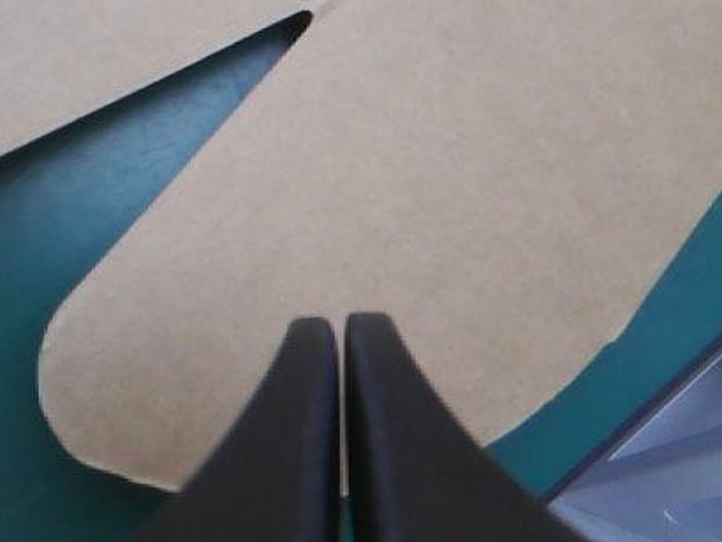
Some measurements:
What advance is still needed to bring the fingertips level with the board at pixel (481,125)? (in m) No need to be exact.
About 0.09 meters.
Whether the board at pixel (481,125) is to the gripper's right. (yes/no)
Yes.
